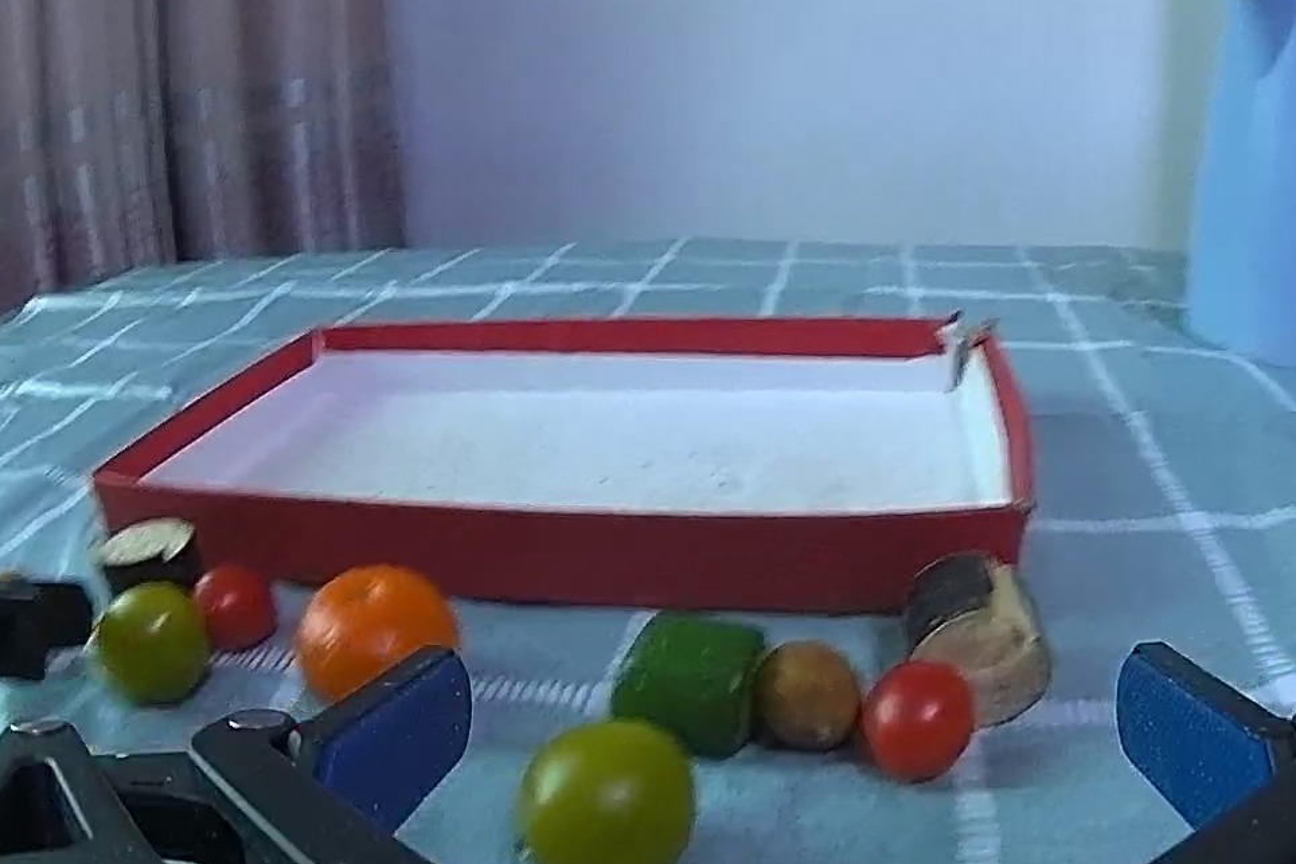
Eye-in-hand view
If you tore the picture into two strips with a vertical tear separating the green tomato at column 608, row 789 from the red cherry tomato at column 922, row 716, which strip would the red cherry tomato at column 922, row 716 be on, the left or right strip?
1) right 2) left

1

If the image is given a quarter turn clockwise, would the green tomato at column 608, row 789 end up above or below the red cherry tomato at column 922, row 716?
1) below 2) above

2

